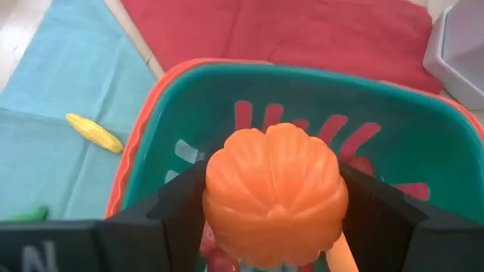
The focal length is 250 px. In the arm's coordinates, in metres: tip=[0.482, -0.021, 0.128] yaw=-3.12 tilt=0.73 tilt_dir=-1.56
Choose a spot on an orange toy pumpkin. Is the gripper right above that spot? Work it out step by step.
Orange toy pumpkin: at (270, 194)
Going straight down, the gripper lands at: (265, 176)
Offset right in the picture ≈ -0.002 m
Offset up in the picture ≈ -0.012 m
Picture right, in the arm's axes = (cos(yaw), sin(yaw)) = (cos(-3.12), sin(-3.12)) = (-1.000, -0.022)
Picture up, in the arm's axes = (-sin(yaw), cos(yaw)) = (0.022, -1.000)
Move = offset right × picture right + offset up × picture up = -0.002 × (-1.000, -0.022) + (-0.012) × (0.022, -1.000) = (0.002, 0.012) m
New position = tip + move = (0.482, -0.021) + (0.002, 0.012) = (0.484, -0.009) m
Distance to move = √(0.002² + 0.012²) = 0.012 m
Lined up (within 0.02 m)? 0.012 < 0.02, so yes
